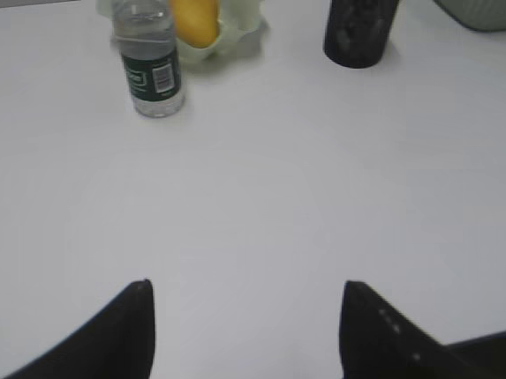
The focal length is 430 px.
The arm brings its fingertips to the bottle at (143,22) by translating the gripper 9 cm to the left, 8 cm up and 32 cm forward.
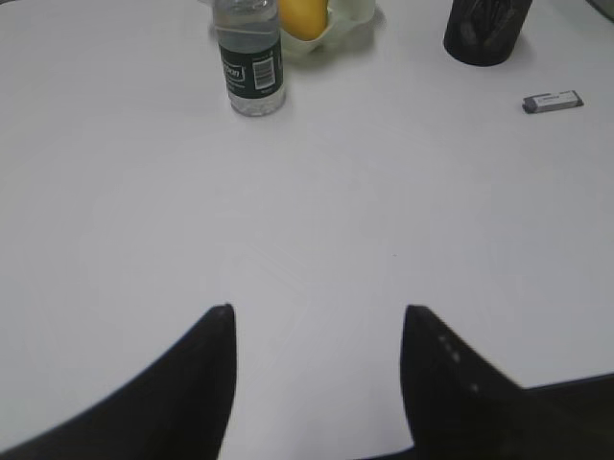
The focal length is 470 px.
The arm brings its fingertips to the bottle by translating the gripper 6 cm to the left, 8 cm up and 32 cm forward.
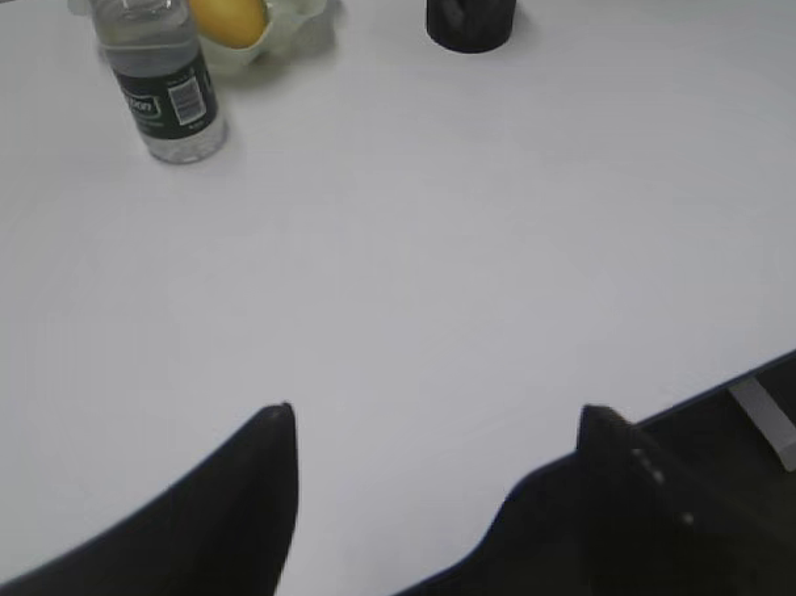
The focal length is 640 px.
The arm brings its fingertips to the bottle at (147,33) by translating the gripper 17 cm to the left, 8 cm up and 31 cm forward.
